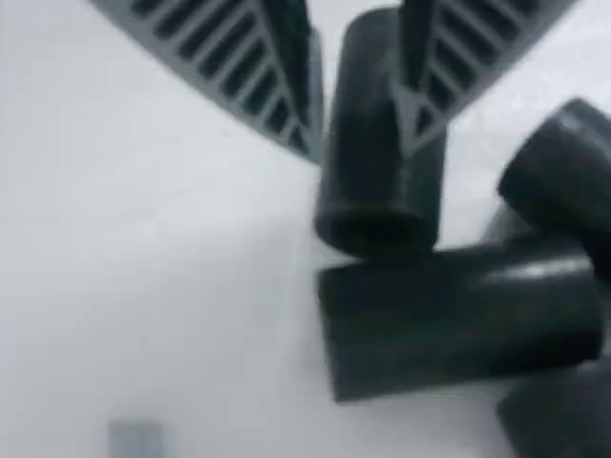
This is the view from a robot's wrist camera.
Query: How far away from the viewer does the spot at column 453, row 320 sit? Roughly is fine.
Result: 13 centimeters
